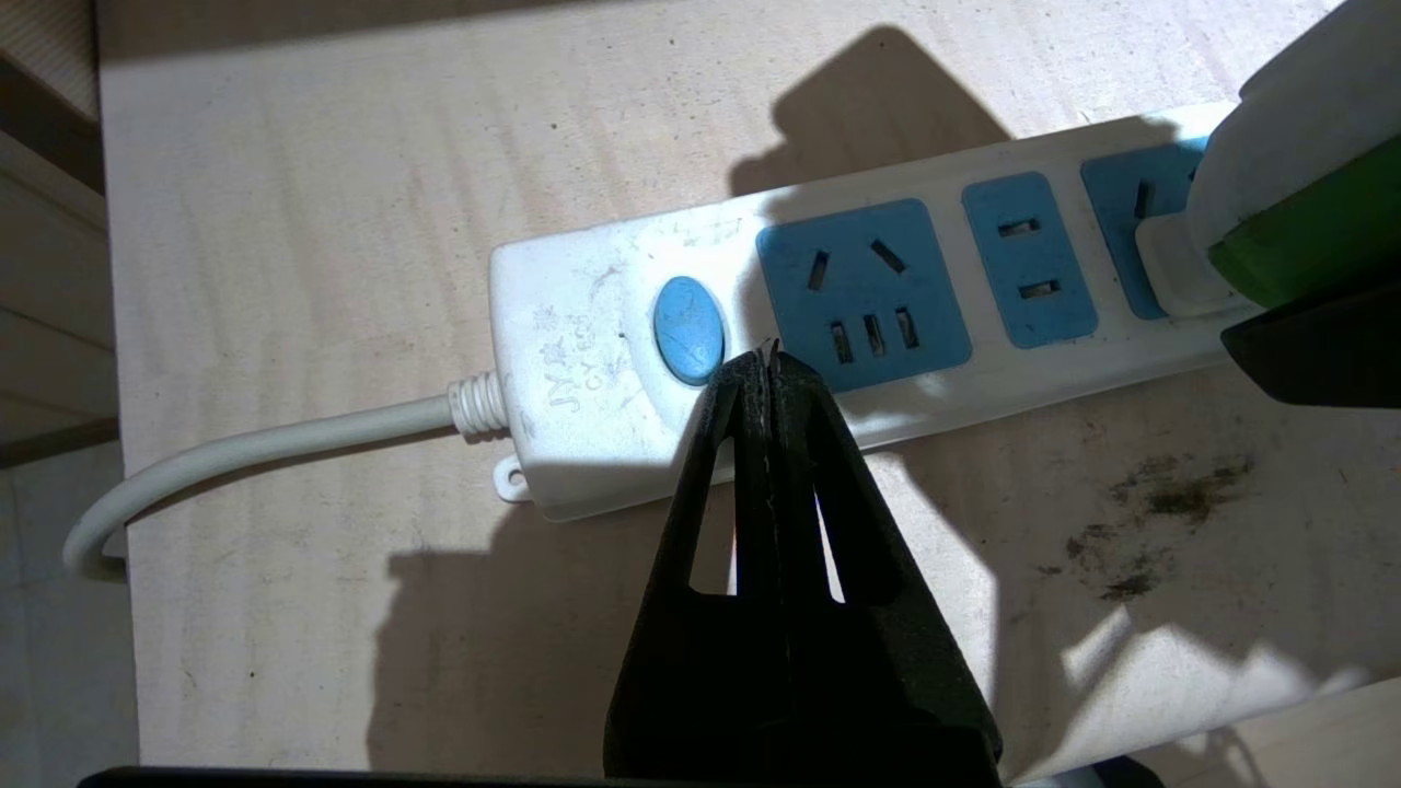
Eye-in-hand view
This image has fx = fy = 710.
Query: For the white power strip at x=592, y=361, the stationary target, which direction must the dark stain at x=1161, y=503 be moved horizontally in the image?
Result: Left.
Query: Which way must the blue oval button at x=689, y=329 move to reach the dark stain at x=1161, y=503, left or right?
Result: Right.
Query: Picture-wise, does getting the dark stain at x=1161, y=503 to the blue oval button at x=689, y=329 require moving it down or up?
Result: Up.
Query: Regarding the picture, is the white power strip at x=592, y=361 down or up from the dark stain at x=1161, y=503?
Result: Up.
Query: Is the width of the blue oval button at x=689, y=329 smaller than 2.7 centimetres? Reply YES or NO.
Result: YES.
